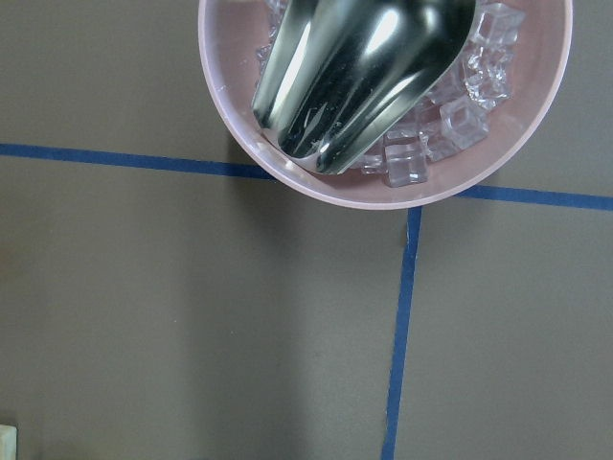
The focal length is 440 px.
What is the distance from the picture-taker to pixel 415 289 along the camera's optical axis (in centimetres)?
34.4

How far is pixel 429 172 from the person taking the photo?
0.287 meters

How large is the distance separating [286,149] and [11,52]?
250mm

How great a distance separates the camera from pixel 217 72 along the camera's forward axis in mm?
257

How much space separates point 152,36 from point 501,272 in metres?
0.325

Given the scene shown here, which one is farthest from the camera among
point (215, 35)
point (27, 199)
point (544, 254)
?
point (27, 199)

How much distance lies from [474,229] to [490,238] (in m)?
0.014

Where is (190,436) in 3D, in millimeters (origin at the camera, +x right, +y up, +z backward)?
(-97, -171, -363)

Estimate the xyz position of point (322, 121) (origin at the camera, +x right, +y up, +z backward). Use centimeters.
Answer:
(0.9, 6.7, -27.6)

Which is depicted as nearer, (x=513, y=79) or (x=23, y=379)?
(x=513, y=79)

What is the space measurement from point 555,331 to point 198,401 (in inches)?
11.27

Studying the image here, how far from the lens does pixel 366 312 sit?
34.7cm

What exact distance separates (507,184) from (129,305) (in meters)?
0.311

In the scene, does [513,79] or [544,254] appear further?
[544,254]

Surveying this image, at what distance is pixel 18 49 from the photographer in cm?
35.0

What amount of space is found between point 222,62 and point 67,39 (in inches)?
6.62

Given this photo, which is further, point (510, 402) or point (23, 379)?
point (23, 379)

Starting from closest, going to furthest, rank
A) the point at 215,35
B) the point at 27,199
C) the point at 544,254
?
the point at 215,35, the point at 544,254, the point at 27,199

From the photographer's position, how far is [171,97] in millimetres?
346

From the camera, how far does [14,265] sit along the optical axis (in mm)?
363

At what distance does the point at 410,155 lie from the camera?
0.290m

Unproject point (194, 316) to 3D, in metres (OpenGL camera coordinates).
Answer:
(-0.091, -0.071, -0.356)

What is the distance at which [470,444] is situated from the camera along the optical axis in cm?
34.9
